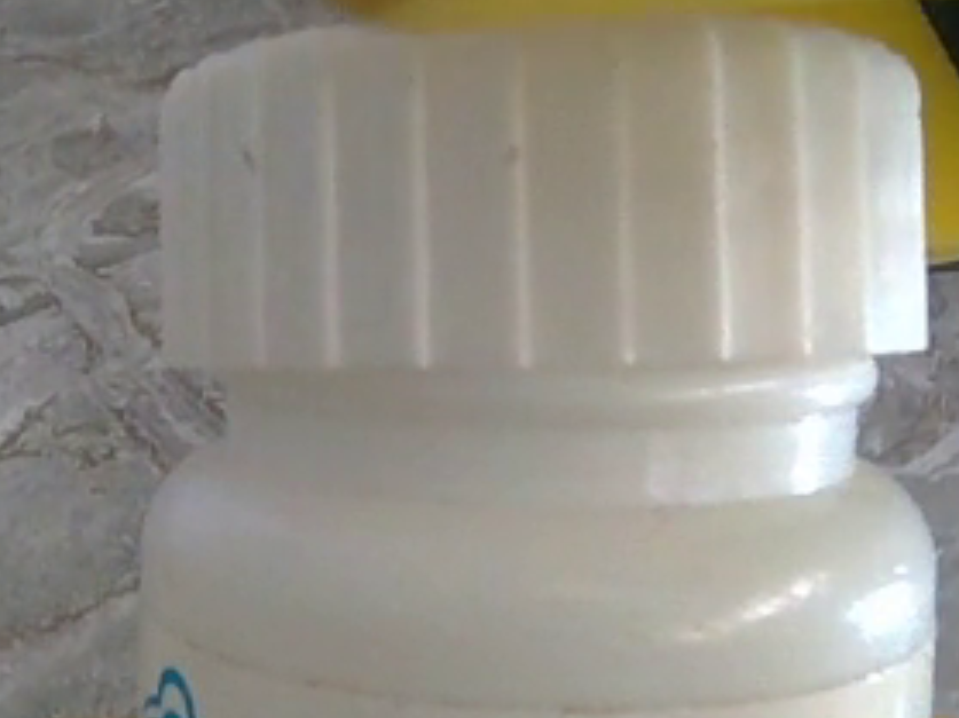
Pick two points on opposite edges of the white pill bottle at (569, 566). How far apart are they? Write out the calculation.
Actual size ≈ 4.0 cm
Opposite edges: (146, 566), (929, 566)
Apparent size = 929 - 146 = 783 px
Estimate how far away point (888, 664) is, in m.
0.065
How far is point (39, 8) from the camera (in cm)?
52.7
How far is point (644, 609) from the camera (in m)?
0.059
